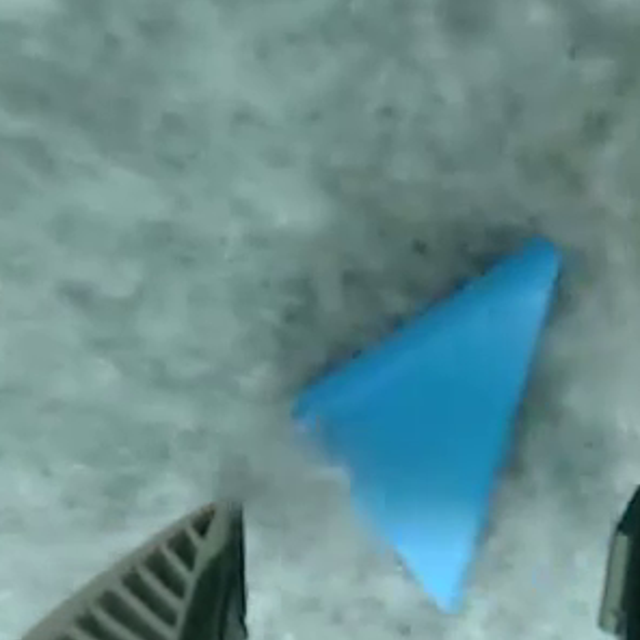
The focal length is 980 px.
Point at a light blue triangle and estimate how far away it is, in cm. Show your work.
Position in the image: (416, 414)
Edges: (331, 374), (511, 430)
Span in pixels = sqrt((511 - 331)**2 + (430 - 374)**2) = 189 px
True span ~ 2.3 cm
Depth = focal length * true span / span in pixels = 980 * 2.3 / 189 = 11.9 cm
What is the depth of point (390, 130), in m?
0.110
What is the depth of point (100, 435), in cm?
12.4
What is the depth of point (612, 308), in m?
0.120
